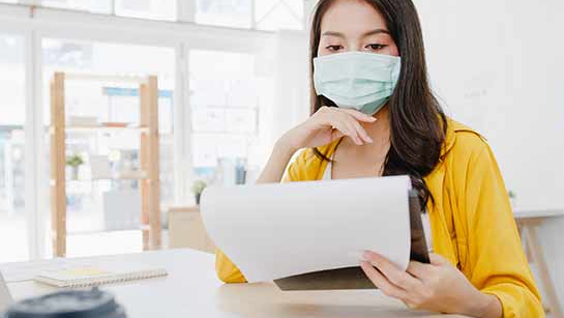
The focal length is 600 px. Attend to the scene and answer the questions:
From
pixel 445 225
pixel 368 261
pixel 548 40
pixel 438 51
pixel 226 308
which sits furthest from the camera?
pixel 438 51

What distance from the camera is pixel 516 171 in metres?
4.06

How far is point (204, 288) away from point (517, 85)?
3368 mm

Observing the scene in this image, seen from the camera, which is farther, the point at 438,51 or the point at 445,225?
the point at 438,51

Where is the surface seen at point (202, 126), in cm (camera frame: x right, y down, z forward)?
(-74, -30, 556)

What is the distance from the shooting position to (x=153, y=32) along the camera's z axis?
529cm

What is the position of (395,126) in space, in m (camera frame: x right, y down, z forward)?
(0.26, -0.07, 1.37)

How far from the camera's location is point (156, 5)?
17.6 feet

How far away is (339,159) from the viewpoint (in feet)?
4.95

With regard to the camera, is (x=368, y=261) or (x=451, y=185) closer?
(x=368, y=261)

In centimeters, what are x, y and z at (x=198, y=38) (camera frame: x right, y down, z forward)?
(-76, -109, 549)

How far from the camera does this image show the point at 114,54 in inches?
203

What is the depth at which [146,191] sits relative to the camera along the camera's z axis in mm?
5051

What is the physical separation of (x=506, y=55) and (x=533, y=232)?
122 centimetres

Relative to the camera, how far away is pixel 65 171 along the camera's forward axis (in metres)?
4.71

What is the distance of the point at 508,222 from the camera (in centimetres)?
121

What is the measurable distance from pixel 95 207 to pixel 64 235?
411mm

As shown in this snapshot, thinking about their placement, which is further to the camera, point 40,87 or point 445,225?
point 40,87

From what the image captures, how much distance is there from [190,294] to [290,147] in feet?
1.27

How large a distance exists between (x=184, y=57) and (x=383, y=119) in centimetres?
416

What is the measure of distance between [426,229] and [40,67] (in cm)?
430

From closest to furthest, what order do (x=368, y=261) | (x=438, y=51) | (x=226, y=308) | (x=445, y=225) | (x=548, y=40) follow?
(x=368, y=261)
(x=226, y=308)
(x=445, y=225)
(x=548, y=40)
(x=438, y=51)

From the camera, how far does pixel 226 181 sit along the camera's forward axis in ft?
18.4
